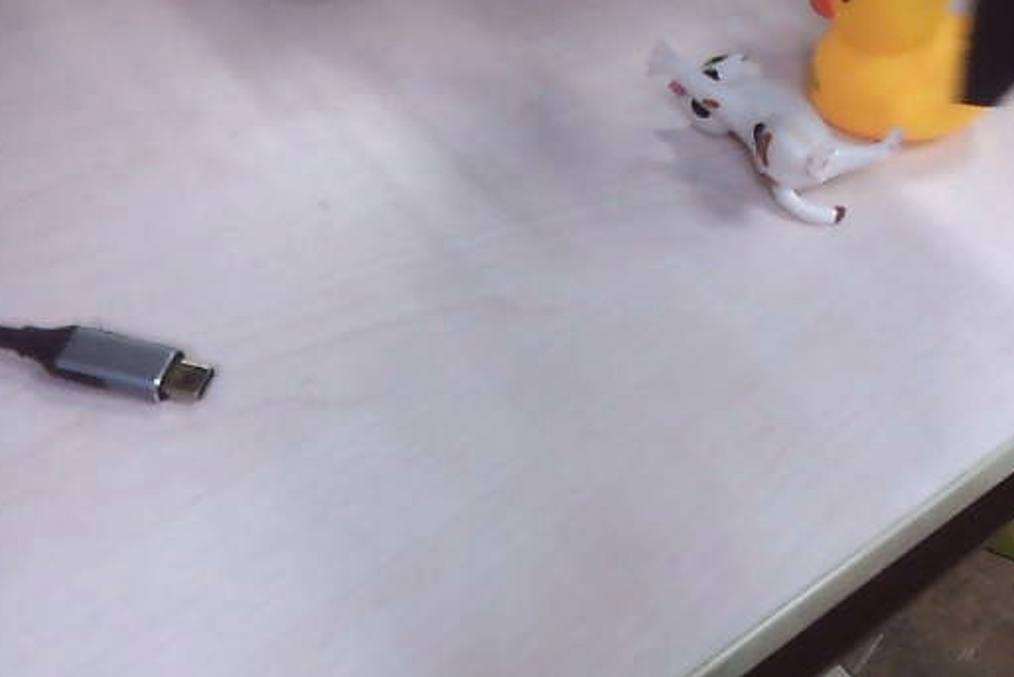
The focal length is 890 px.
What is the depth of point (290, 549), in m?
0.161
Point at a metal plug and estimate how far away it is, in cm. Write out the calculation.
Location: (119, 360)
Edge pixels: (84, 382), (97, 329)
Size in the image = sqrt((97 - 84)^2 + (382 - 329)^2) = 55 px
Physical size: about 1.1 cm
Distance from the camera = focal length * physical size / size in the image = 890 * 1.1 / 55 = 17.8 cm
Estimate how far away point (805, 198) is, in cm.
22.1
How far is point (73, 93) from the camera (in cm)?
23.0
